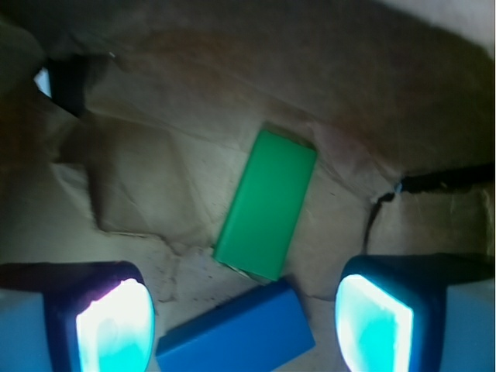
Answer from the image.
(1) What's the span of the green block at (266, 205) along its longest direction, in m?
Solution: About 0.064 metres.
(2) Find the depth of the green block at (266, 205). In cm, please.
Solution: Approximately 11.6 centimetres.
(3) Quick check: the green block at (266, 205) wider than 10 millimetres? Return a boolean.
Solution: True
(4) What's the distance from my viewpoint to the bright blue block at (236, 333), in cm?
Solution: Maybe 10.6 centimetres.
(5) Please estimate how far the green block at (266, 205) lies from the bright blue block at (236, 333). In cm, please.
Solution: Estimated: 5.6 centimetres.
